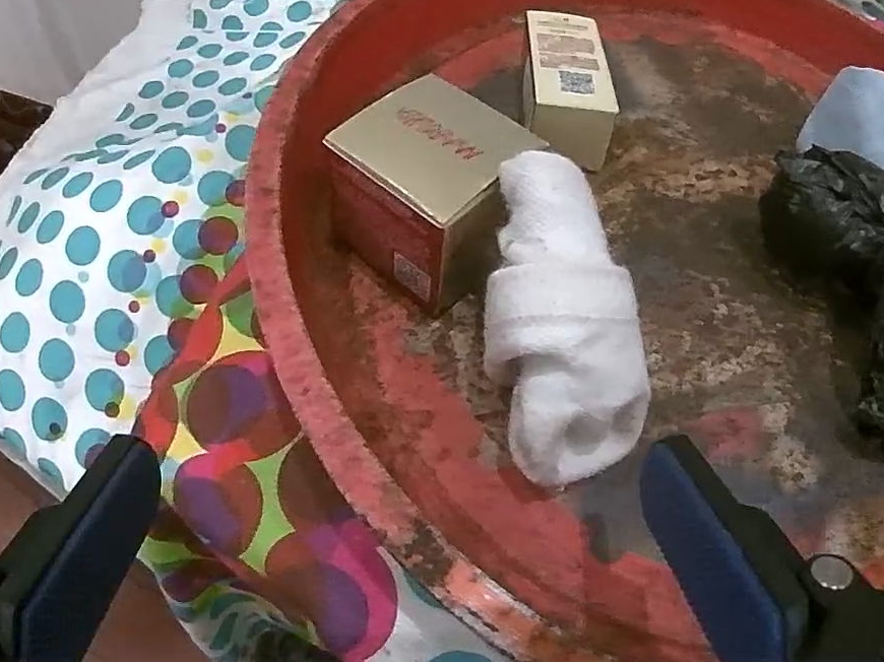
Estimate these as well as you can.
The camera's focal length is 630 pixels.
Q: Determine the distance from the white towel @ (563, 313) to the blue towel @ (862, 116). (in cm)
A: Just about 16.8 centimetres.
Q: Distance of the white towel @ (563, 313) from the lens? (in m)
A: I'd estimate 0.128 metres.
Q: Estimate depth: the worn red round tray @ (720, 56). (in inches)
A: The depth is 10.5 inches.
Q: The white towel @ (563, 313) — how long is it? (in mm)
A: Somewhere around 79 millimetres.
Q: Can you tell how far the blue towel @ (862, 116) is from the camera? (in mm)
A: I'd estimate 186 millimetres.
